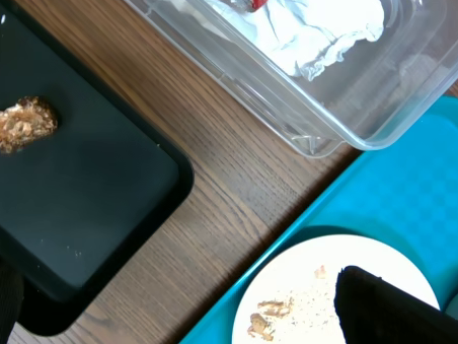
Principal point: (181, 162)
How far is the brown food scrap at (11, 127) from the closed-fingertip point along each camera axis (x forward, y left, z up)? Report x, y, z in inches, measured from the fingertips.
(7.0, 5.5, 2.5)
